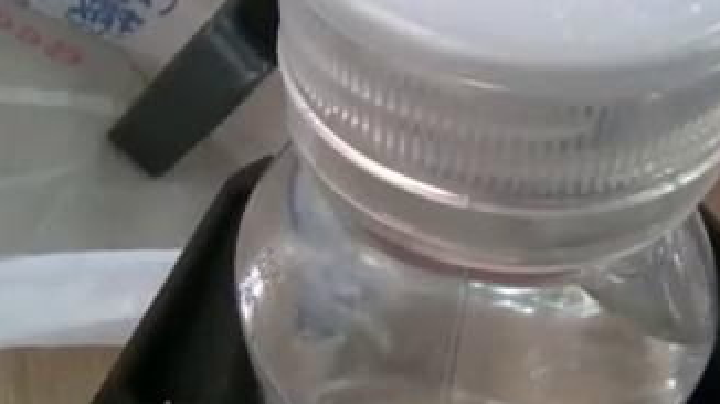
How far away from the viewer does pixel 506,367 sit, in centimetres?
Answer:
7.5 centimetres
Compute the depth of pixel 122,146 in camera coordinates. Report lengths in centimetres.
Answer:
35.4 centimetres
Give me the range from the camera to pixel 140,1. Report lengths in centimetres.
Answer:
38.2 centimetres
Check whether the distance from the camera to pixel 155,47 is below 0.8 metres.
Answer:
yep
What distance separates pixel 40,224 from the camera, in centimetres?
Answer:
30.8 centimetres
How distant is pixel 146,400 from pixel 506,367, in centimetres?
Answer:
4.0 centimetres
